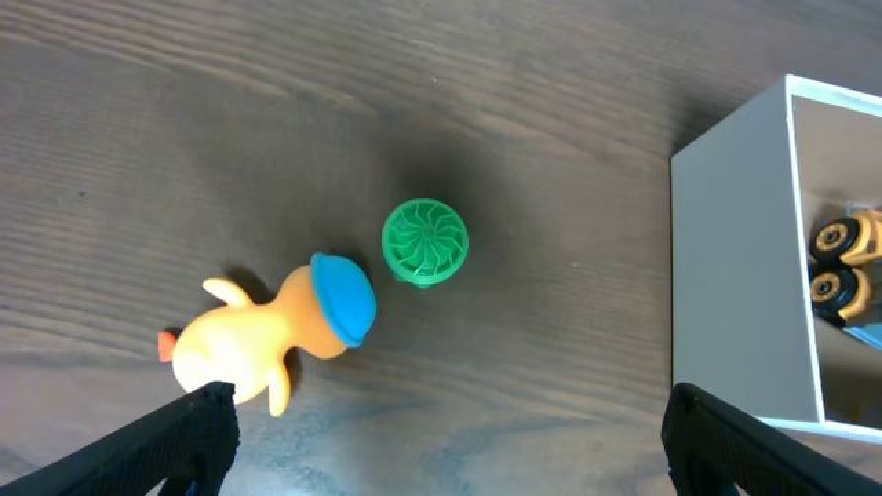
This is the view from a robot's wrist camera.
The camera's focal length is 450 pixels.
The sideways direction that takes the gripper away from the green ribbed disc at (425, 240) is right.
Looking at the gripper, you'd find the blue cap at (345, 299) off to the left in this shot.
